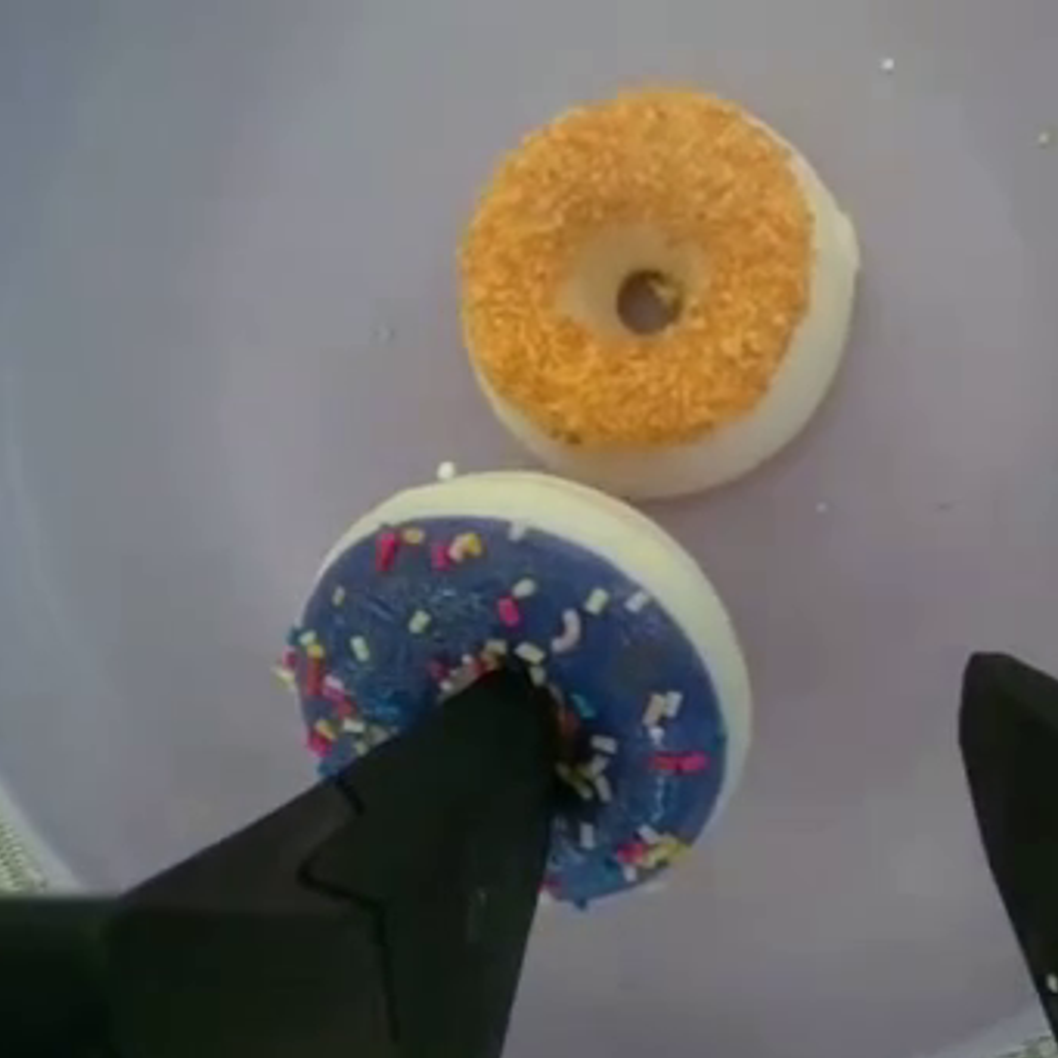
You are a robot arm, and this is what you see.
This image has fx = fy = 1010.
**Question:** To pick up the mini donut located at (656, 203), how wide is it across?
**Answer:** 0.046 meters

